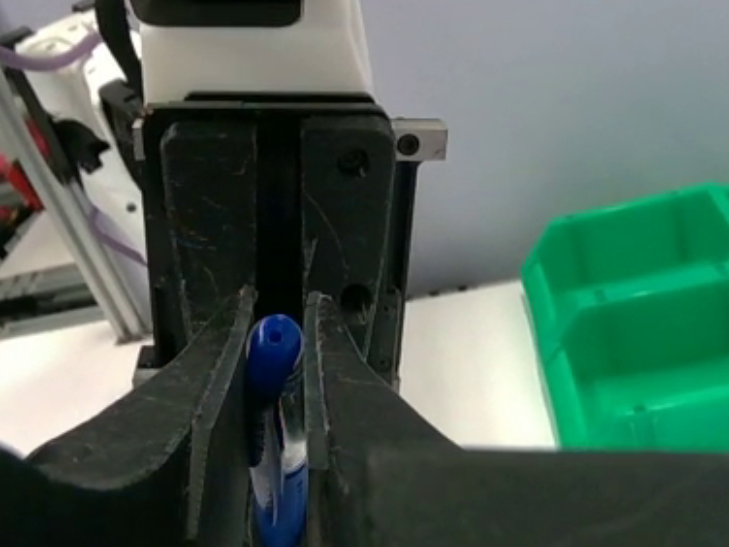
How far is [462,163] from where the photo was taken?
0.749m

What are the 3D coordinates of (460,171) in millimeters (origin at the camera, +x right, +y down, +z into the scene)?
(94, -101, 754)

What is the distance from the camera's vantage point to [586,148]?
735mm

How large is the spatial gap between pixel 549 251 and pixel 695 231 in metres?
0.123

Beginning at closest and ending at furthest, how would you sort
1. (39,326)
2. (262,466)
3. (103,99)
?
(262,466) < (103,99) < (39,326)

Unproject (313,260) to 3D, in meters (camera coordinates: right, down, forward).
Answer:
(-0.012, -0.003, 0.178)

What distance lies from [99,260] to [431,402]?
1.276ft

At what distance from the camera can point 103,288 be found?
829mm

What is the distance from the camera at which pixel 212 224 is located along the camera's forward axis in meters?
0.175

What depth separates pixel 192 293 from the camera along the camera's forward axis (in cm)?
17.7

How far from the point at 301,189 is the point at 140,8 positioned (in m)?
0.058

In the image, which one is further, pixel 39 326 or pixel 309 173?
pixel 39 326

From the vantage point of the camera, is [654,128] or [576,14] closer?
[576,14]

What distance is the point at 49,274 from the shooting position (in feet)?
3.438

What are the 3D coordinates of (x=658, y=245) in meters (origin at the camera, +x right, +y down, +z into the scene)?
(0.262, -0.026, 0.699)

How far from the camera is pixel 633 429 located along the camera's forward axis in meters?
0.515

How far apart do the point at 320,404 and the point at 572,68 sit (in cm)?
66.0

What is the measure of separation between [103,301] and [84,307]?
0.158m

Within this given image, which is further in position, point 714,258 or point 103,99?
point 714,258

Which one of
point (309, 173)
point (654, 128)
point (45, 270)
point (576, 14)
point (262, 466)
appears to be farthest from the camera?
point (45, 270)

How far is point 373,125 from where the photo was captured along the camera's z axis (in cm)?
17.8

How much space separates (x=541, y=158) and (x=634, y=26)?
0.145 meters

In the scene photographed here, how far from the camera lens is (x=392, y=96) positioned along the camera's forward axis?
70.9 cm
